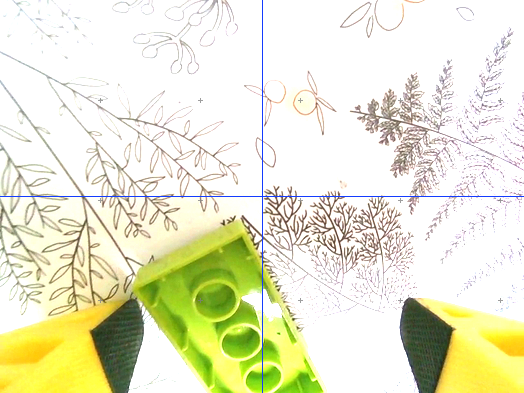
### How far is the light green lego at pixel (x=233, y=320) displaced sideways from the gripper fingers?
For the light green lego at pixel (x=233, y=320): 1.1 centimetres left.

